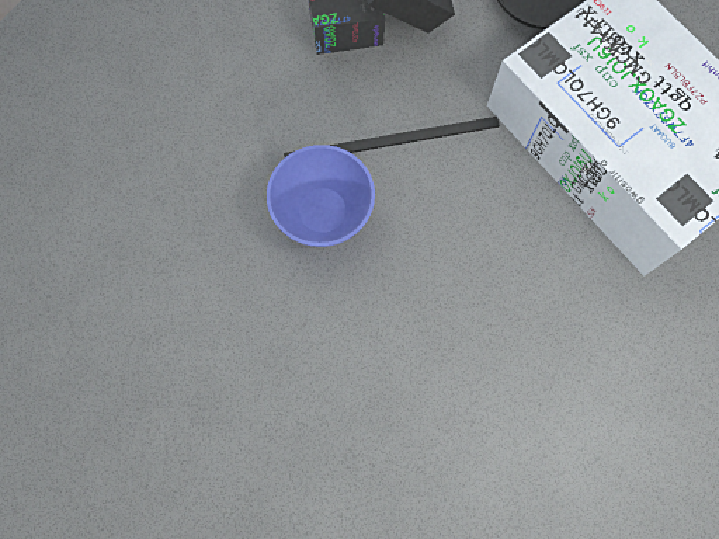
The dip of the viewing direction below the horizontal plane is 74°.
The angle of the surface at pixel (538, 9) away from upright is 90°.
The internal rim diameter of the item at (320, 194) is 9.5 cm.
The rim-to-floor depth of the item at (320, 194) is 4.1 cm.
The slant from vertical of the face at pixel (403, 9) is 0°.
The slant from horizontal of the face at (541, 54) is 0°.
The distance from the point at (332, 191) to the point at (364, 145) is 5.9 cm.
